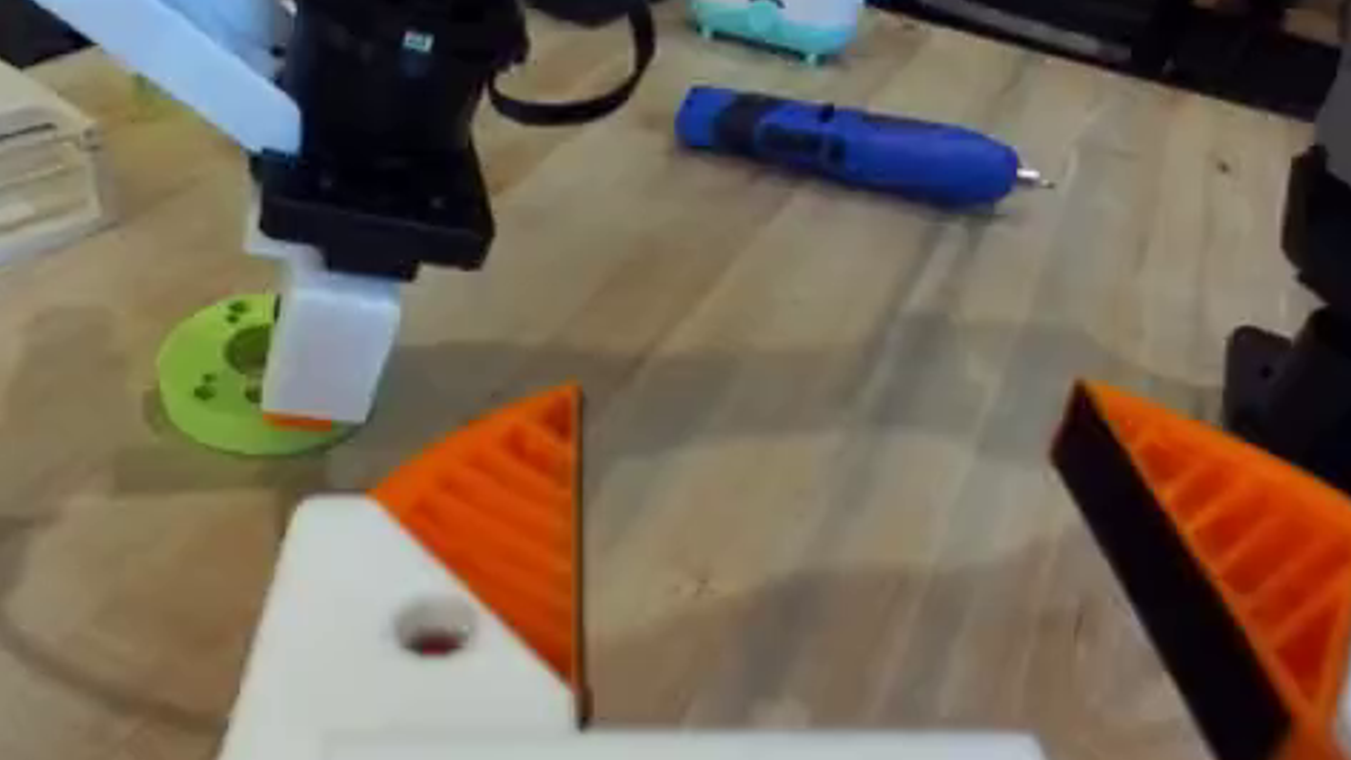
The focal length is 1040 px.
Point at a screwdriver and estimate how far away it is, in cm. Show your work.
Pixel: (935, 164)
Edge pixels: (683, 103), (1025, 185)
Apparent size = sqrt((1025 - 683)^2 + (185 - 103)^2) = 352 px
Physical size: about 20.8 cm
Distance = focal length * physical size / apparent size = 1040 * 20.8 / 352 = 61.5 cm
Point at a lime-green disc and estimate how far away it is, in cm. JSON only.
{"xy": [212, 358], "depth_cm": 41.2}
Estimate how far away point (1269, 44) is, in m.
1.63
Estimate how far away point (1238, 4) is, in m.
1.63
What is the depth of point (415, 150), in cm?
31.3
